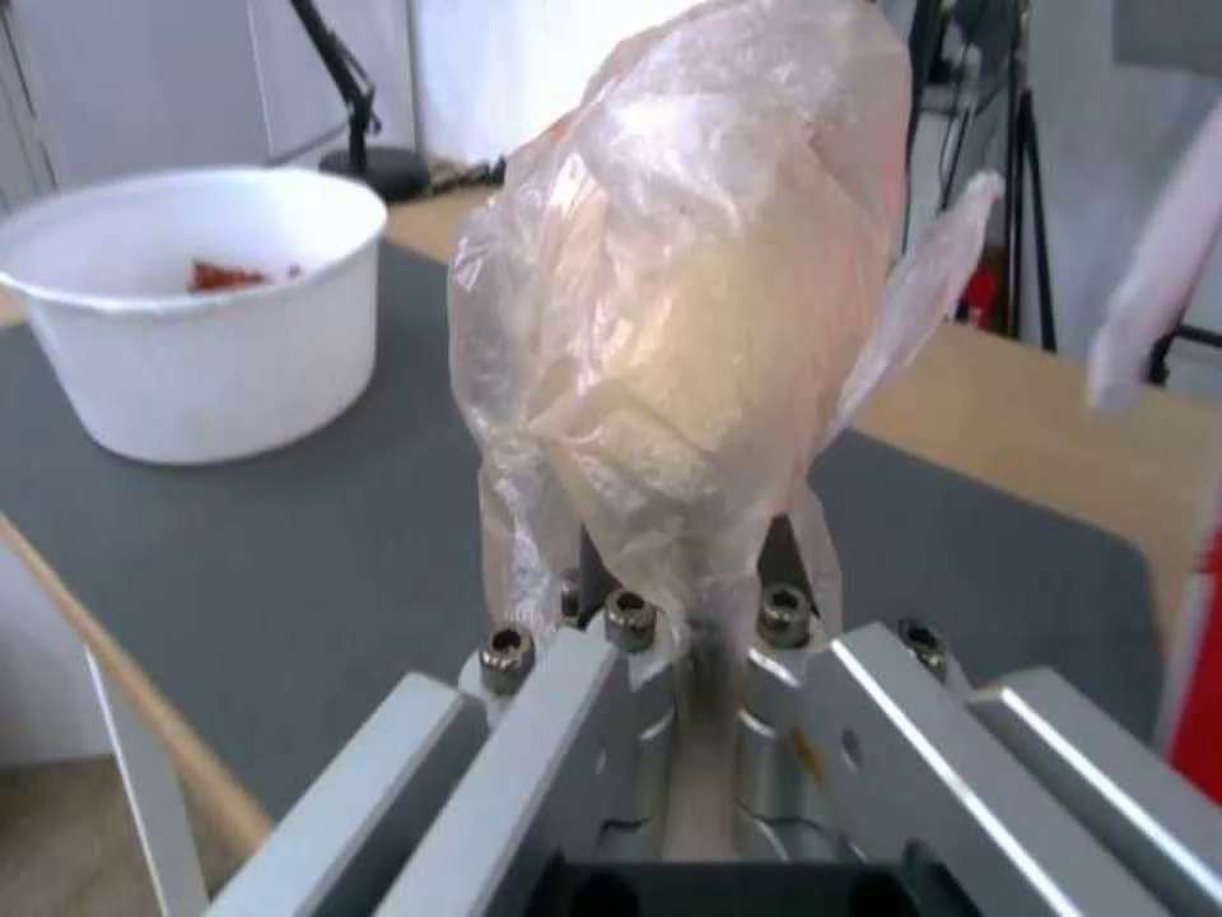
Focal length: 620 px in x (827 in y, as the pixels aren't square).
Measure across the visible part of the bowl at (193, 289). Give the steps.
Actual size ≈ 21.1 cm
Edge pixels: (193, 171), (193, 462)
Size in pixels = 462 − 171 = 291 px
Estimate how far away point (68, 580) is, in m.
0.330
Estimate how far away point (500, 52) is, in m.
0.887
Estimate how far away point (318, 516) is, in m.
0.386
